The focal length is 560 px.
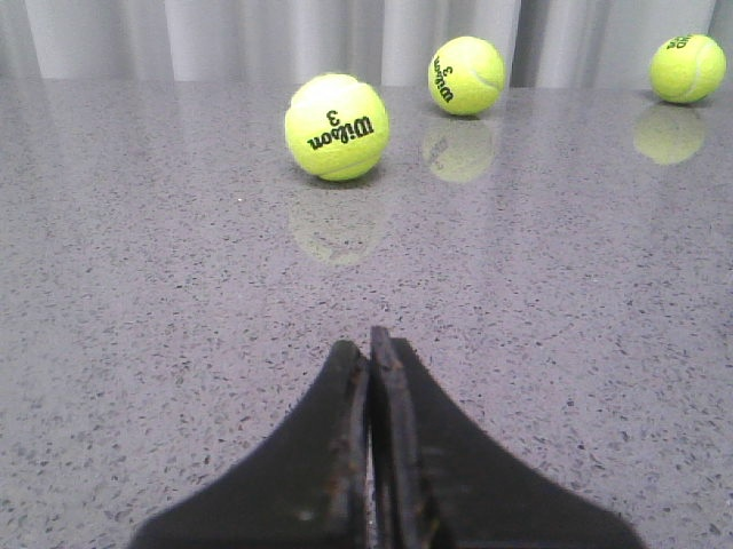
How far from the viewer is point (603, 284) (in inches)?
10.67

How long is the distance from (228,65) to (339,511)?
2.094ft

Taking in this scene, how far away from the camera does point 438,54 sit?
0.503 meters

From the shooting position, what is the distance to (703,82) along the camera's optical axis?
54.2 centimetres

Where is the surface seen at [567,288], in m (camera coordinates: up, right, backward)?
(-0.019, 0.094, -0.266)

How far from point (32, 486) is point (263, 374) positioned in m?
0.078

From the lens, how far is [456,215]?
1.099ft

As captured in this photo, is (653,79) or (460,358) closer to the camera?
(460,358)

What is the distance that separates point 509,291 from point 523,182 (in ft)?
0.468

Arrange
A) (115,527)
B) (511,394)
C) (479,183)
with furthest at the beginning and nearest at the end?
(479,183), (511,394), (115,527)

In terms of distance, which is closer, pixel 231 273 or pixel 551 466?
pixel 551 466

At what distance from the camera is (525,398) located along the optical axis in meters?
0.202

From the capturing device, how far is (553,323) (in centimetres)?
24.3

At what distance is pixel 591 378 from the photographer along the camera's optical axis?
0.698 feet

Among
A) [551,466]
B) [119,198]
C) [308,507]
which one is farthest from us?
[119,198]

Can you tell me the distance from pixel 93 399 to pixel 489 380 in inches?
5.60

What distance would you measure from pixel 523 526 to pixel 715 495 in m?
0.145

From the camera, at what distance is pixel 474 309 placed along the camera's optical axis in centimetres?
25.0

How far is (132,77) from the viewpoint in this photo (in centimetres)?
64.6

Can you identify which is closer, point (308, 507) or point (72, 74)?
point (308, 507)

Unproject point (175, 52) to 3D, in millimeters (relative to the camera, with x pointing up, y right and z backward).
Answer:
(213, -207, -611)

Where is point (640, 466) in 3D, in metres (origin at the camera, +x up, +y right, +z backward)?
(-0.068, 0.086, -0.178)
